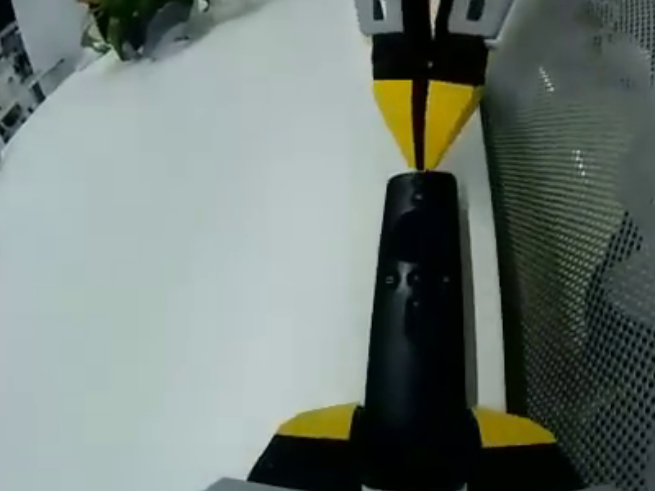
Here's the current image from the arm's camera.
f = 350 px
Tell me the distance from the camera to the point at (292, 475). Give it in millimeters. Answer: 69mm
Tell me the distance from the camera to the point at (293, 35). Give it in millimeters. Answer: 382mm
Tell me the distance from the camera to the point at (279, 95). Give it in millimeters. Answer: 285mm
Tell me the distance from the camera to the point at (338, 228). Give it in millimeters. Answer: 186mm
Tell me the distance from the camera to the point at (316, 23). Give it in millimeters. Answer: 397mm
